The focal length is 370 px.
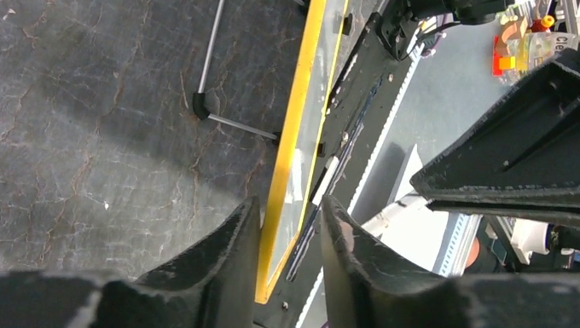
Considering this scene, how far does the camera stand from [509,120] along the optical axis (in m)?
0.17

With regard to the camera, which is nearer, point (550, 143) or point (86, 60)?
point (550, 143)

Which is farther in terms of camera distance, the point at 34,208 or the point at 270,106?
the point at 270,106

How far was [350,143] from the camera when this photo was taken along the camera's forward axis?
49.9 cm

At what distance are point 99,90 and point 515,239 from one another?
1.02m

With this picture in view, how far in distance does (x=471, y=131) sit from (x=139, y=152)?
0.26 meters

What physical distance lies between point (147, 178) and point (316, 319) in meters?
0.31

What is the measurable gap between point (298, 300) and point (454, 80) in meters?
0.50

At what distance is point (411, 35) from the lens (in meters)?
0.56

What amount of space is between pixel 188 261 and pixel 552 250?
1.14 m

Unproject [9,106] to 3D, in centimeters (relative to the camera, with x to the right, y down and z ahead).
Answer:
(-19.1, -3.9, 25.1)

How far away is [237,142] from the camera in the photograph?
37.9 centimetres

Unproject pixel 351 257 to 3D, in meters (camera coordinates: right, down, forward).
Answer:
(0.014, 0.022, 0.085)

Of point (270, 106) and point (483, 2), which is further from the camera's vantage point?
point (483, 2)

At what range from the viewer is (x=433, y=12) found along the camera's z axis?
0.52 m

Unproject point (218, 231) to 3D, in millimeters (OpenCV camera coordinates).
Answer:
(-20, 19, 105)

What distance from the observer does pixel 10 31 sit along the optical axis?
0.25 m

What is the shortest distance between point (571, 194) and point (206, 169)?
11.43 inches

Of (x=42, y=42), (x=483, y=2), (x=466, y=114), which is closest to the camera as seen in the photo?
(x=42, y=42)

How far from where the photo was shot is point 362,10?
489mm

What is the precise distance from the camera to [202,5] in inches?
13.20

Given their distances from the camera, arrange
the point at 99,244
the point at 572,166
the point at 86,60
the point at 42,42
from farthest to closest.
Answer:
the point at 99,244 → the point at 86,60 → the point at 42,42 → the point at 572,166

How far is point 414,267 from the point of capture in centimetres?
8.0
